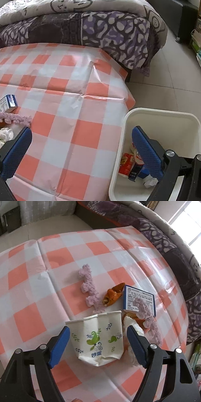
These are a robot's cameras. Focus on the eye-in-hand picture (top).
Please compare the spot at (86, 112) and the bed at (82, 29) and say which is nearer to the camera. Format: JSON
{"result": "spot at (86, 112)"}
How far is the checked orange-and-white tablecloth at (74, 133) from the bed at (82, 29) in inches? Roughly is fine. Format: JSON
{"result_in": 15}
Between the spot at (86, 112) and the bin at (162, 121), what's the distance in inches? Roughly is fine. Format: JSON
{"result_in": 8}
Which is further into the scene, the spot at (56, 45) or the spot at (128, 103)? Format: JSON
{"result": "spot at (56, 45)"}
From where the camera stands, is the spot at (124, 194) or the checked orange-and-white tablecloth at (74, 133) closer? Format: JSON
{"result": "checked orange-and-white tablecloth at (74, 133)"}
